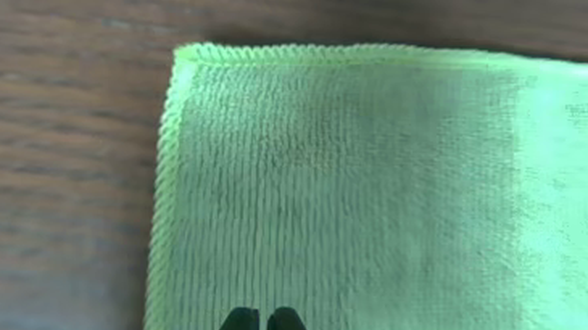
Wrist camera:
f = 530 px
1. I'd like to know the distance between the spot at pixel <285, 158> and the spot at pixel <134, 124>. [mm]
40 mm
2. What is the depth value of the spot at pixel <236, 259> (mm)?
129 mm
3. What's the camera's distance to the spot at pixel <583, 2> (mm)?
160 mm
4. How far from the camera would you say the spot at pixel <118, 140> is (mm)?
131 mm
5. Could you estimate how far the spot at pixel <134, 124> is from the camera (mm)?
132 mm
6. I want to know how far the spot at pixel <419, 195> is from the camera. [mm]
139 mm
